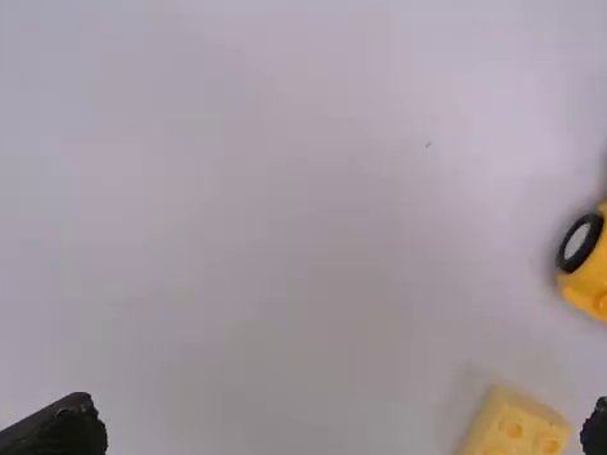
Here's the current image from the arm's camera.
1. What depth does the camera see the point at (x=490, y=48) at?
Looks like 207 mm.
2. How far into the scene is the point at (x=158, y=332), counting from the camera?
The depth is 258 mm.
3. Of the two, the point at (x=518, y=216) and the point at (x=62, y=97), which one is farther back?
I think the point at (x=62, y=97).
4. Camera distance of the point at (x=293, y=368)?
Roughly 244 mm from the viewpoint.
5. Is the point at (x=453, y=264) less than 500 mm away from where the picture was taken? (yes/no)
Yes
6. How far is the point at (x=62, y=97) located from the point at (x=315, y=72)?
That's roughly 126 mm.
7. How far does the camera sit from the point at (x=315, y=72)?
About 225 mm.
